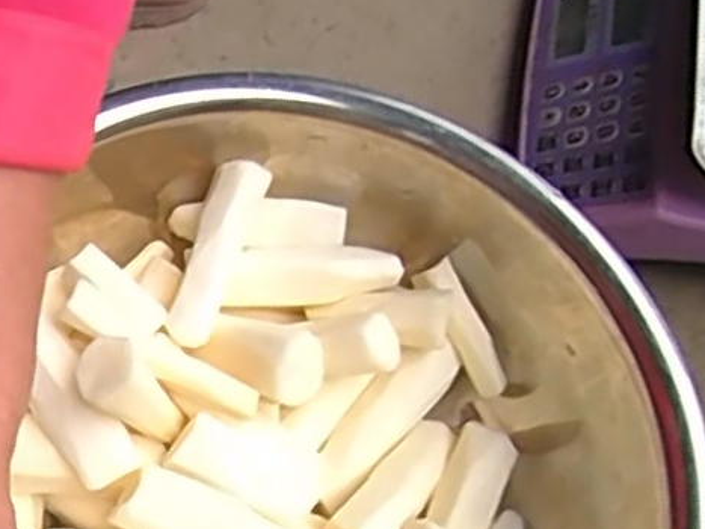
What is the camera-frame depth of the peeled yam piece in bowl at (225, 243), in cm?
45.9
